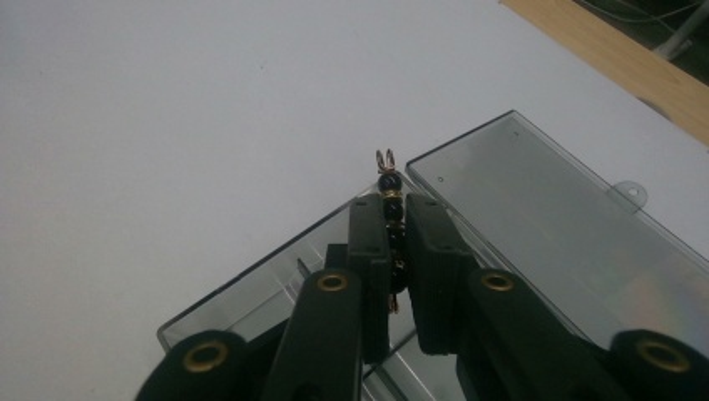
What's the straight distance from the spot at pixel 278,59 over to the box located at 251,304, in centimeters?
18.5cm
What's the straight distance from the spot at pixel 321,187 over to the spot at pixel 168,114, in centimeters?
11.9cm
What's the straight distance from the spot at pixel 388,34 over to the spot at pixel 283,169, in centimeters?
15.5cm
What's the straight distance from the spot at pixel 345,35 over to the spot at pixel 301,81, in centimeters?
6.2cm
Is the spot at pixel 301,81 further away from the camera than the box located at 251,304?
Yes
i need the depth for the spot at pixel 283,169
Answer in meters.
0.229m
